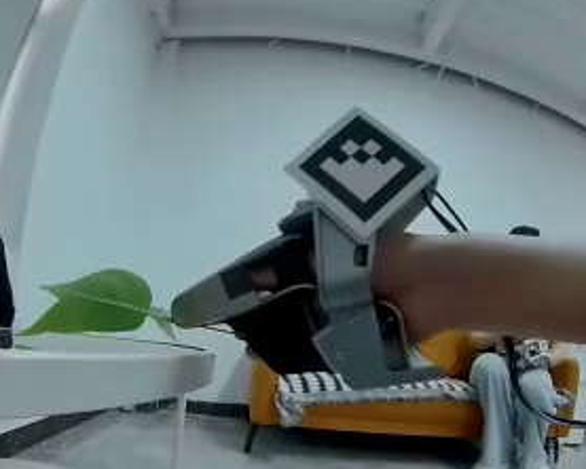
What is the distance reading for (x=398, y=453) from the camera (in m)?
1.386

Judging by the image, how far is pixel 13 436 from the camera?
2.065 feet

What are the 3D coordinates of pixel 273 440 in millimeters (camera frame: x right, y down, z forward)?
(-46, 978, 1347)

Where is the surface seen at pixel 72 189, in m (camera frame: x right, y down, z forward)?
(-0.865, -0.245, 1.163)

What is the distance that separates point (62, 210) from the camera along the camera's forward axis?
42.23 inches

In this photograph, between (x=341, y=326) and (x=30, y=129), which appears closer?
(x=341, y=326)

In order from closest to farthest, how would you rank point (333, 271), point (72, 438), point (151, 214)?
1. point (333, 271)
2. point (72, 438)
3. point (151, 214)

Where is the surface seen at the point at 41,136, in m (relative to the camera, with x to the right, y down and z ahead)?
(-0.828, -0.415, 0.950)

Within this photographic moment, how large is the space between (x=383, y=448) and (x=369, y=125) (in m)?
1.726

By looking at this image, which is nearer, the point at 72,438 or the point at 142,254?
the point at 72,438

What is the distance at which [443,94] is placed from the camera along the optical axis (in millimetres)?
2739

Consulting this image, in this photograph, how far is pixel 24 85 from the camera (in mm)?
1017

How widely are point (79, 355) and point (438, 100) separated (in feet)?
10.191

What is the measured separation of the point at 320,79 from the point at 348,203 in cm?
263.8

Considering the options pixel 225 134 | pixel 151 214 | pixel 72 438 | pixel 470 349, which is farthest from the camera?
pixel 225 134

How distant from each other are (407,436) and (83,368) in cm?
193.3

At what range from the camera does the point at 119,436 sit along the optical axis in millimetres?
1030

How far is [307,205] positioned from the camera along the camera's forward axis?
198 millimetres

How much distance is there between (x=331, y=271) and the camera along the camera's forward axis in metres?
0.179

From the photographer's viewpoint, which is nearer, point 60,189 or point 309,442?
point 60,189

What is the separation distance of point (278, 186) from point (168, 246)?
798 millimetres

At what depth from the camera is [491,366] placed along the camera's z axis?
1.222 meters

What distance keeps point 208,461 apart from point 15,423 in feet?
2.392
